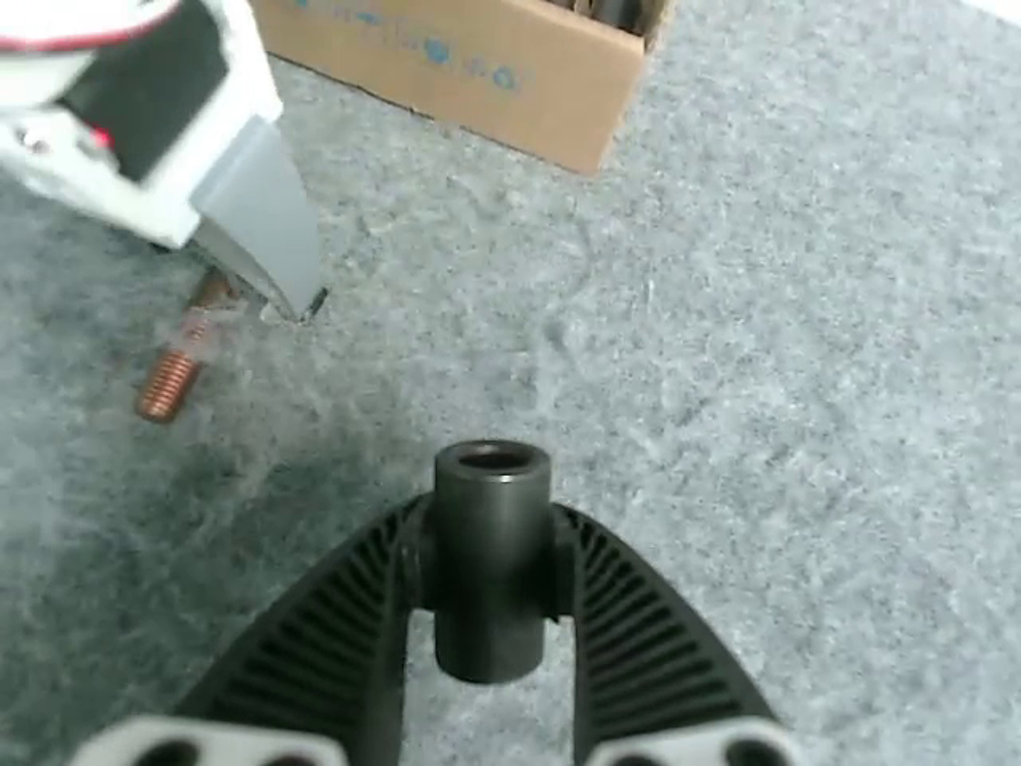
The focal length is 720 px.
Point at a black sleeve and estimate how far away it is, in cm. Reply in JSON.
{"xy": [490, 568], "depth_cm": 10.8}
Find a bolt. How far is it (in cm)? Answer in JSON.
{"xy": [177, 369], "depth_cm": 17.7}
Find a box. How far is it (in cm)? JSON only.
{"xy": [477, 72], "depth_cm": 22.4}
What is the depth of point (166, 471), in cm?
17.0
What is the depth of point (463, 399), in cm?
19.5
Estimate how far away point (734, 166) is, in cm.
26.5
